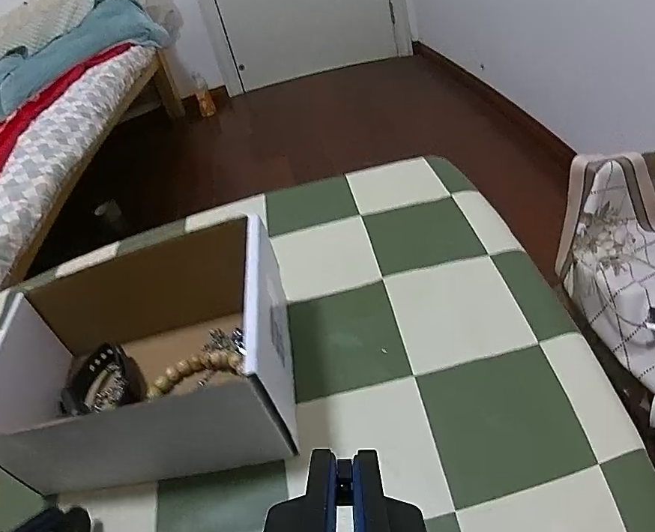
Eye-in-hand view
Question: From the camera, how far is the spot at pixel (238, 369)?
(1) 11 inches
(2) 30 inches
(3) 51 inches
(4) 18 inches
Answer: (1) 11 inches

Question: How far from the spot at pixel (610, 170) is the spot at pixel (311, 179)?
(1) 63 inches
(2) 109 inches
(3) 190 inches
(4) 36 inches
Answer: (4) 36 inches

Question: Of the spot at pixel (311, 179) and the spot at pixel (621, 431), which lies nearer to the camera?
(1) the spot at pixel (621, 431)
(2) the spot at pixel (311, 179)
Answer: (1) the spot at pixel (621, 431)

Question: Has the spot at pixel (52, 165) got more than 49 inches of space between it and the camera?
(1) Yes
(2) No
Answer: (2) No

